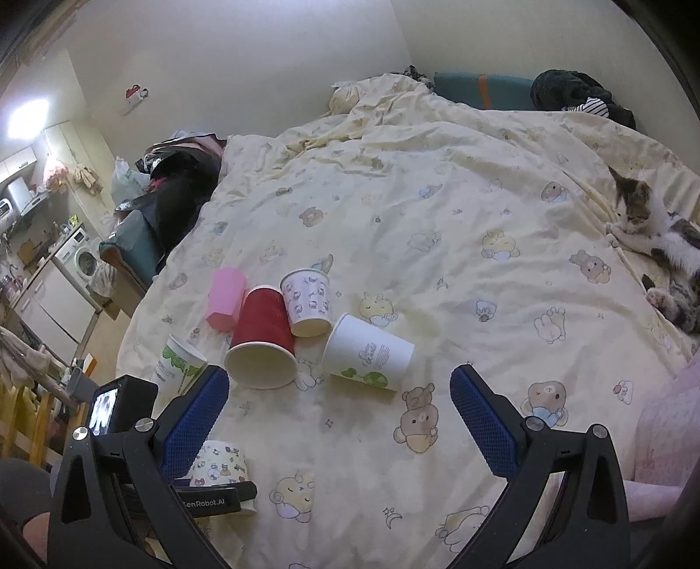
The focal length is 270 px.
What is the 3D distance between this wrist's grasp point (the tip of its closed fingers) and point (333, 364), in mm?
134

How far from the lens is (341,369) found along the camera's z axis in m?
0.26

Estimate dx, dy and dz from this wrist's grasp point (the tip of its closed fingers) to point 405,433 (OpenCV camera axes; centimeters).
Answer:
(6.3, 10.1, 9.9)

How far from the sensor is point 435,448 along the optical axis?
8.07 inches

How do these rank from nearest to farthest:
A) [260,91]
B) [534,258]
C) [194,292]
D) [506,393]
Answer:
1. [506,393]
2. [534,258]
3. [194,292]
4. [260,91]

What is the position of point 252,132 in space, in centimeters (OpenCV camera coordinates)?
(-51.8, -95.0, 136.0)

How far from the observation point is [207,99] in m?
1.16

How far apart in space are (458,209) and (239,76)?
5.030 feet

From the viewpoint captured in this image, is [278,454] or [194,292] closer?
[278,454]

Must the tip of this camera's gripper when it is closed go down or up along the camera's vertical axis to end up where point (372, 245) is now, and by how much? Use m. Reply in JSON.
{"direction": "up", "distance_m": 0.109}

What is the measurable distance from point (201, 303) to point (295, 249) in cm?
21.1

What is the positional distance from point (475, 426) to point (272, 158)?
46.50 inches

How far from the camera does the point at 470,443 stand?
7.62 inches

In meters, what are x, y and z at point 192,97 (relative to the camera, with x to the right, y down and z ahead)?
(-0.873, -1.153, 1.120)

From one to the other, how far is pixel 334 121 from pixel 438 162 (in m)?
0.76

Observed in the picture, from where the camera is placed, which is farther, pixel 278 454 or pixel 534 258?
pixel 534 258

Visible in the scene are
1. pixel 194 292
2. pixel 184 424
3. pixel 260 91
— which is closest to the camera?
pixel 184 424

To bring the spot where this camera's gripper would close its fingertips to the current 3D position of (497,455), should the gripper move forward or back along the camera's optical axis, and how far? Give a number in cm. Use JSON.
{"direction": "back", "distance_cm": 6.6}

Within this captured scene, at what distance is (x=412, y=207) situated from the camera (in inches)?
18.22

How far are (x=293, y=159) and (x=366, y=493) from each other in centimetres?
111.0

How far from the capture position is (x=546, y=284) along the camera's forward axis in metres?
0.27

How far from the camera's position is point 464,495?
160 millimetres

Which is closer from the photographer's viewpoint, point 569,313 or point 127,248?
point 569,313

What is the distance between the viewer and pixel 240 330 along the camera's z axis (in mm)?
300

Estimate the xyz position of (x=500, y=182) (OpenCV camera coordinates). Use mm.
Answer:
(321, -215, 434)

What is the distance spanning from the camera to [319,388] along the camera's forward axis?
0.30m

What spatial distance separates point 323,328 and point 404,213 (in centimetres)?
25.4
